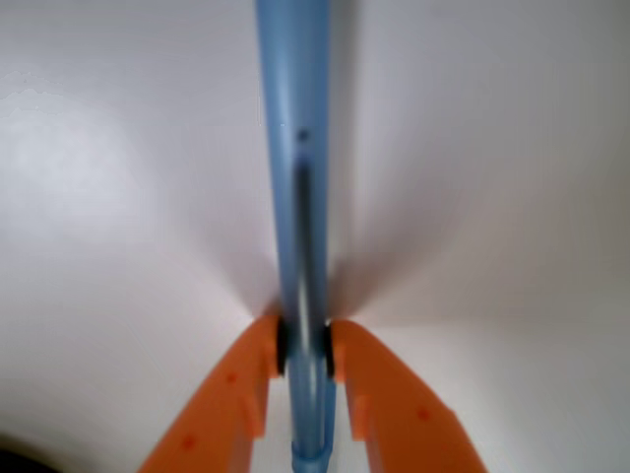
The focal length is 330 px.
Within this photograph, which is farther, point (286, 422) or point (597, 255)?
point (286, 422)

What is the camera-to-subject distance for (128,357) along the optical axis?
71mm

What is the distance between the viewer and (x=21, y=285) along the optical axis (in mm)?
62

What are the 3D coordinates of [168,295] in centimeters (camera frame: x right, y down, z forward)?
(-3.0, 1.0, 6.4)

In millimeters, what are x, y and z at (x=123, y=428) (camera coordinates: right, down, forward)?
(-51, 47, 85)

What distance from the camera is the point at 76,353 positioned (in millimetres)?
70

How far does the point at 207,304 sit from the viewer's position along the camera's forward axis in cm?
6.6

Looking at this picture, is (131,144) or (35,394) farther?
(35,394)

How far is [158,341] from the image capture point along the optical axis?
70 mm

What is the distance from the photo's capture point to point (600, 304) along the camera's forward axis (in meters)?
0.069

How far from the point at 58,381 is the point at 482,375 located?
9.6cm

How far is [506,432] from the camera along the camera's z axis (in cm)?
9.2

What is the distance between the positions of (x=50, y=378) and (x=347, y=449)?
0.079 meters

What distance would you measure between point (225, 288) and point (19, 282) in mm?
38

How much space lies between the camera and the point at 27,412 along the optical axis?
8.1 cm

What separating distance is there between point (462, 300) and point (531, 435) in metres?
0.058

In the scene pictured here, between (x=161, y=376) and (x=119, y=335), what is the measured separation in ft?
0.044

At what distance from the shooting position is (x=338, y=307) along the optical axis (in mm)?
69

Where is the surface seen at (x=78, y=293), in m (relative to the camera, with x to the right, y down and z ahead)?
(-0.047, 0.010, 0.063)

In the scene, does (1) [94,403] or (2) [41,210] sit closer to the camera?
(2) [41,210]

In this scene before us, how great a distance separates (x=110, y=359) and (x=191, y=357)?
1.7 centimetres
